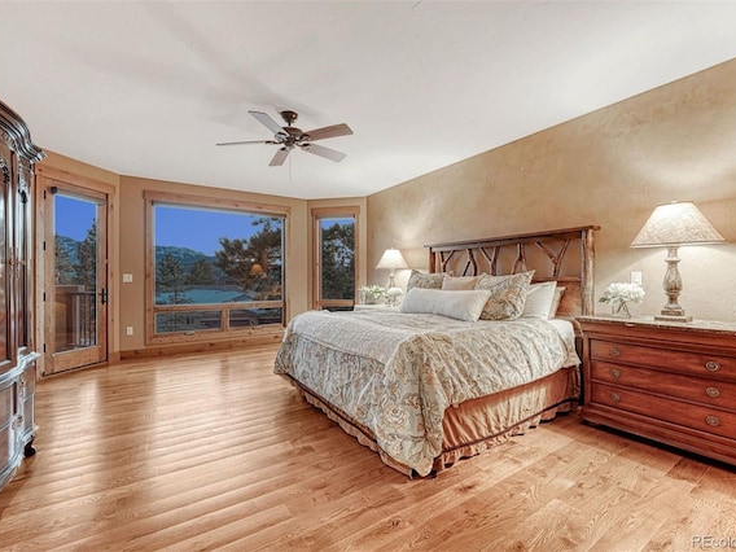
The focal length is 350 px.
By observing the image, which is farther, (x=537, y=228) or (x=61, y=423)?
(x=537, y=228)

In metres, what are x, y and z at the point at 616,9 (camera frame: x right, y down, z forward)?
(1.39, -1.50, 2.02)

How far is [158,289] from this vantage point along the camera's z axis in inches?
213

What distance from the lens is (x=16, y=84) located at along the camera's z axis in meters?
2.60

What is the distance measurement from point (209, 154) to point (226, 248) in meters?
2.16

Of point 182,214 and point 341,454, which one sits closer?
point 341,454

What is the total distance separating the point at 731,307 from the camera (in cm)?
251

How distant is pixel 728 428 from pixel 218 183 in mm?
6003

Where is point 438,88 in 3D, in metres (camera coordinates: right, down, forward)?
(0.55, -1.47, 2.79)

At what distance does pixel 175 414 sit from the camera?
3.00 m

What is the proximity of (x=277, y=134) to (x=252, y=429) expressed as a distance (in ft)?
7.98

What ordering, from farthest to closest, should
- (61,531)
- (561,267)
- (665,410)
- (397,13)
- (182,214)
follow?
(182,214) → (561,267) → (665,410) → (397,13) → (61,531)

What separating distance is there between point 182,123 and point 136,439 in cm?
278

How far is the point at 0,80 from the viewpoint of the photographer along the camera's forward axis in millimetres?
2544

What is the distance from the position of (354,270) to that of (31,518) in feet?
16.5

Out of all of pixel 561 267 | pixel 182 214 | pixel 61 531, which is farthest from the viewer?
pixel 182 214

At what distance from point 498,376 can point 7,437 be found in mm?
2891

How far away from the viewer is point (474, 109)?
3.14 meters

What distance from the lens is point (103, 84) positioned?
2644 mm

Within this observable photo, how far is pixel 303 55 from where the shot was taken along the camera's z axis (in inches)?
91.9

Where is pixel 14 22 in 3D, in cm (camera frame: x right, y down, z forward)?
(-202, -145, 198)

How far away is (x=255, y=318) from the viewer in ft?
20.4

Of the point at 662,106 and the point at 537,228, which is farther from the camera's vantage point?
the point at 537,228
